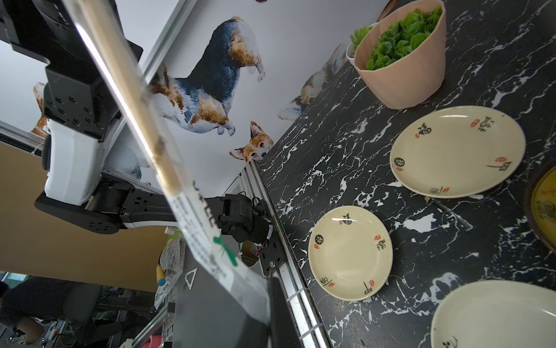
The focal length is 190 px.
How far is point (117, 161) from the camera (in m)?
0.616
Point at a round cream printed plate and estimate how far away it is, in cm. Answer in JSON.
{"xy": [350, 243], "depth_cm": 35.3}
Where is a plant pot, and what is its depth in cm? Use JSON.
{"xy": [402, 83], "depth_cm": 33.2}
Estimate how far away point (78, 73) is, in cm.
18.3
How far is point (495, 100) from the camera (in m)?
0.292
